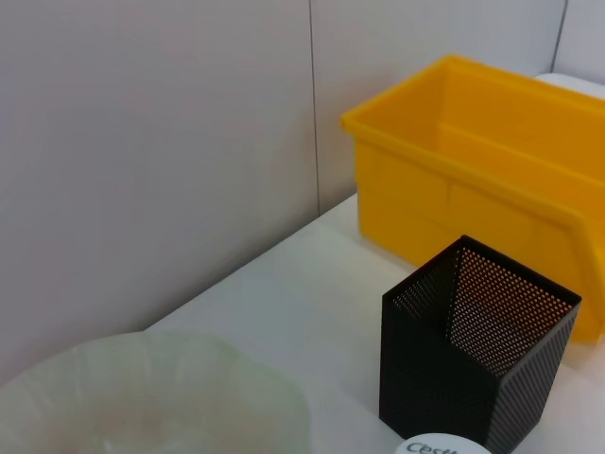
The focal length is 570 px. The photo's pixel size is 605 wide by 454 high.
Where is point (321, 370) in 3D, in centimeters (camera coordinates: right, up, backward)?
(1.8, -9.7, -39.8)

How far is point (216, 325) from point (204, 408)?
3.44 inches

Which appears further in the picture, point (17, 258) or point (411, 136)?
point (411, 136)

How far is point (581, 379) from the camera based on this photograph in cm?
37.8

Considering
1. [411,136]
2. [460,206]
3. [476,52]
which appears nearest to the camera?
[460,206]

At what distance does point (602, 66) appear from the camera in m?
0.689

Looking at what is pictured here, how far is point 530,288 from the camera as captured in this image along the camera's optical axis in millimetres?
311

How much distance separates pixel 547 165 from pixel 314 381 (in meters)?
0.254

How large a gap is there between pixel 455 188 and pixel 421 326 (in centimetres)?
13.0

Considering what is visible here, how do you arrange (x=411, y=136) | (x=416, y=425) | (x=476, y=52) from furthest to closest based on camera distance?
(x=476, y=52)
(x=411, y=136)
(x=416, y=425)

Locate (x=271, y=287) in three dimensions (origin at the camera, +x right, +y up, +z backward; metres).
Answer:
(-0.019, -0.047, -0.463)

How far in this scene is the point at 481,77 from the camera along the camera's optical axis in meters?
0.470

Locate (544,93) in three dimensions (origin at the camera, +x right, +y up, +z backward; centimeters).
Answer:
(18.8, 10.3, -44.0)

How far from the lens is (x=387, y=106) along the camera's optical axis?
450mm

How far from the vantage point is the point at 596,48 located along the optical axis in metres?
0.684

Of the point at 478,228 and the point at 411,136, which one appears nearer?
the point at 478,228

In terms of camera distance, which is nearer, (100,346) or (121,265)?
(100,346)

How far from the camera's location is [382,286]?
17.91 inches

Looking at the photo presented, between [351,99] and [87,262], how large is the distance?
0.852 feet

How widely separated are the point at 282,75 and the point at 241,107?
0.042 m

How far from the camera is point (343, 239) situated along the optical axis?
1.645ft

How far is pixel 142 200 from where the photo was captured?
40.1cm

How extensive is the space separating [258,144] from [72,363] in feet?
0.687
